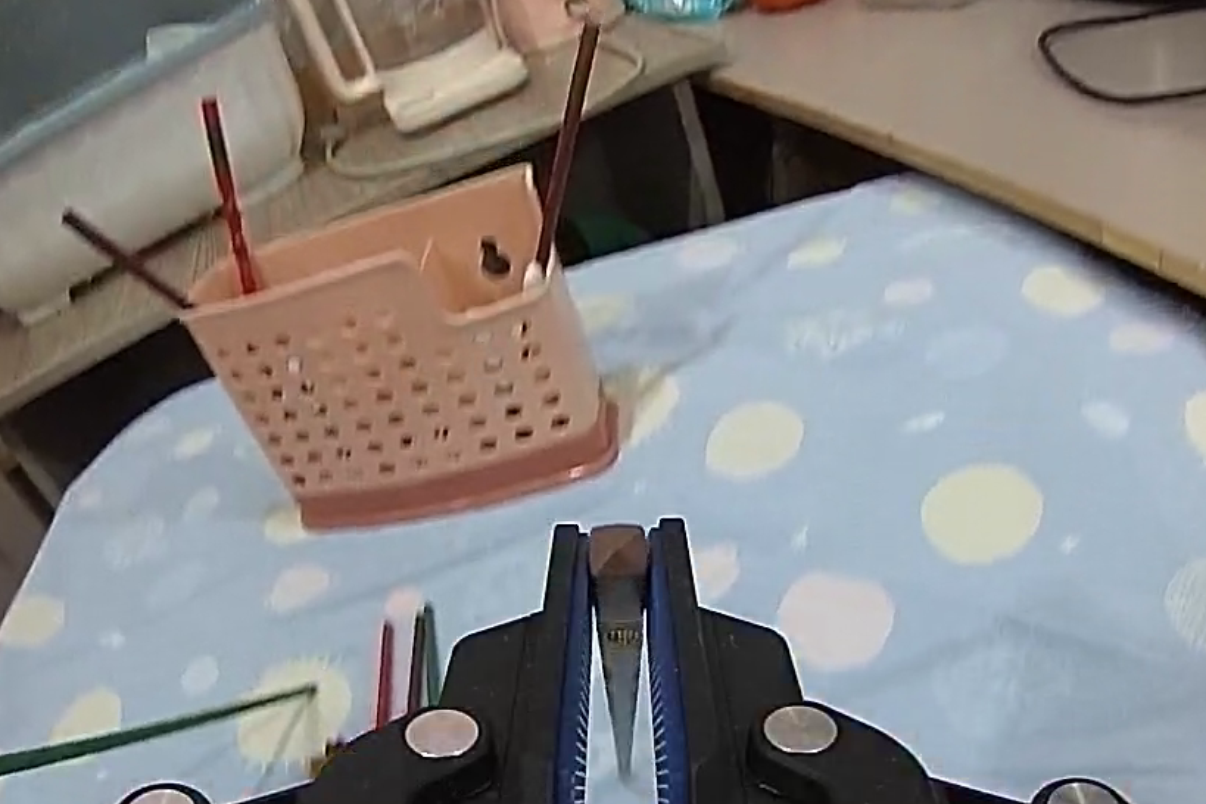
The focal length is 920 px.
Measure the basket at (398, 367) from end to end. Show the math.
True size ≈ 15.8 cm
Edges: (353, 219), (446, 512)
Size in the image = sqrt((446 - 353)^2 + (512 - 219)^2) = 307 px
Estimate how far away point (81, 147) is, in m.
0.705
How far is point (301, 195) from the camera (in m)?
0.808
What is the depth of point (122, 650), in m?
0.432
